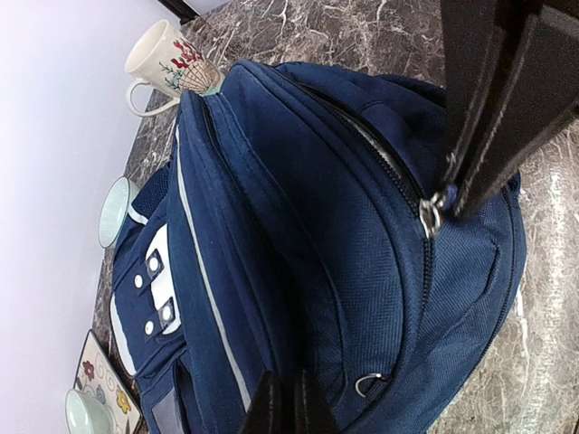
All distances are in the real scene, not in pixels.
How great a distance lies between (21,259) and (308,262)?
561mm

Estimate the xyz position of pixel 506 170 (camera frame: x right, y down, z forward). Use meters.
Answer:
(0.067, -0.014, 0.075)

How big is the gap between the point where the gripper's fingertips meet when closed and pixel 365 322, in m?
0.03

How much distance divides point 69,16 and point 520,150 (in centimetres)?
72.5

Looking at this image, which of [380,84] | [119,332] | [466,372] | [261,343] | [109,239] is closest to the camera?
[261,343]

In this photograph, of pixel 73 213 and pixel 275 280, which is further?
pixel 73 213

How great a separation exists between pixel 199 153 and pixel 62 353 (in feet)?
1.91

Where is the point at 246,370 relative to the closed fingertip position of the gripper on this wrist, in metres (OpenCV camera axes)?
(-0.016, 0.004, 0.016)

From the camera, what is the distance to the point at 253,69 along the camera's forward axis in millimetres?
167

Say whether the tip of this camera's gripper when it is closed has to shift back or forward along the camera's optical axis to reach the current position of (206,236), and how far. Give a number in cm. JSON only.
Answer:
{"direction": "forward", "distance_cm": 5.3}

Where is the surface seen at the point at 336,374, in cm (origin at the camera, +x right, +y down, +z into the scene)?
(2.0, 5.5, 9.9)

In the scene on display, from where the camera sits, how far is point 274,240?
119mm

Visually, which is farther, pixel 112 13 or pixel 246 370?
pixel 112 13

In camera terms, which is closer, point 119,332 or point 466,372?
point 466,372

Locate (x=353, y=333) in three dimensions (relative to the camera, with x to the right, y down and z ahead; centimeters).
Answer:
(2.4, 3.9, 9.8)

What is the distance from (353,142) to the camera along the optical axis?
0.369 ft

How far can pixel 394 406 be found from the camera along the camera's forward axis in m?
0.12

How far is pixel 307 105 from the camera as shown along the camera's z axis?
0.427 feet

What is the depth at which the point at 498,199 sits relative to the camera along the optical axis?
4.39 inches

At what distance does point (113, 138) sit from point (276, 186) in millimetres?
574

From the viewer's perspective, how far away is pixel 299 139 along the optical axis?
128 millimetres

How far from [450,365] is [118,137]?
660mm

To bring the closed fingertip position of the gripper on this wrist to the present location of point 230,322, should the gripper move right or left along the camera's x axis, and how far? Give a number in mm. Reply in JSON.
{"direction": "left", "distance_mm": 24}

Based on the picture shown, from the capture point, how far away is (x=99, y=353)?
1.449 feet

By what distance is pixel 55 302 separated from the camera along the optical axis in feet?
1.53

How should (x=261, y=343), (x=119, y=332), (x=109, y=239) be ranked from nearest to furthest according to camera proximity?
1. (x=261, y=343)
2. (x=119, y=332)
3. (x=109, y=239)

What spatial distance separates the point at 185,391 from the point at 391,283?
233mm
